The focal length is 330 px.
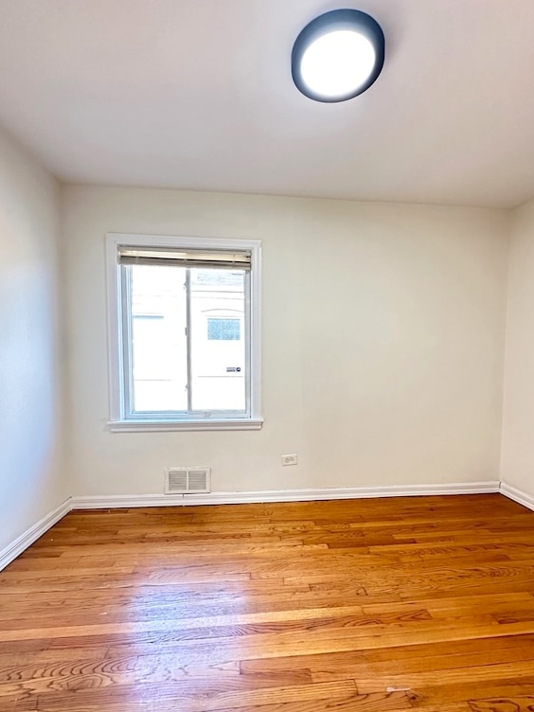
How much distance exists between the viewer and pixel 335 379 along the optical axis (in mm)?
2777

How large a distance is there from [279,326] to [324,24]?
177cm

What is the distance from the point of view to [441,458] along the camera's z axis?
2.85 m

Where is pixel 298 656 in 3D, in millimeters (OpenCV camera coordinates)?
(132, 1241, 1283)

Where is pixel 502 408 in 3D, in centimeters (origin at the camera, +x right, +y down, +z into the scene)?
(215, 49, 288)

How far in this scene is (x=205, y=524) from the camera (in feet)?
7.85

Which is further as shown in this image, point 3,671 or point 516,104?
point 516,104

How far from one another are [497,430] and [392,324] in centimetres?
139

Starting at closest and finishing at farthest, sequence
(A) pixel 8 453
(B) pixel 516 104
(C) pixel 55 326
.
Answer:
1. (B) pixel 516 104
2. (A) pixel 8 453
3. (C) pixel 55 326

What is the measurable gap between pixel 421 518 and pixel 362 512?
449 mm

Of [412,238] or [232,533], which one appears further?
[412,238]

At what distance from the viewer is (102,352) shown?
2.68m

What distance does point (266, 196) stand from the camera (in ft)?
8.97

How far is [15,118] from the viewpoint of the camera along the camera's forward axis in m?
1.93

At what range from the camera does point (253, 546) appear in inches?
82.1

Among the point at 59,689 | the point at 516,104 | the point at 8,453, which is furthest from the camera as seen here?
the point at 8,453

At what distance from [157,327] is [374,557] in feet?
7.58

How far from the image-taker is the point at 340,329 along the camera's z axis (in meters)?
2.78

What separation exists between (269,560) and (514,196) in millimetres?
3298

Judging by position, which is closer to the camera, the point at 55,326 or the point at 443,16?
the point at 443,16

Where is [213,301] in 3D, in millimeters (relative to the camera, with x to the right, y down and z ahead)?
(-437, -440, 2783)

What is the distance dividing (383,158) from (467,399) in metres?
2.08

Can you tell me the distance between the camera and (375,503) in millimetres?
2697
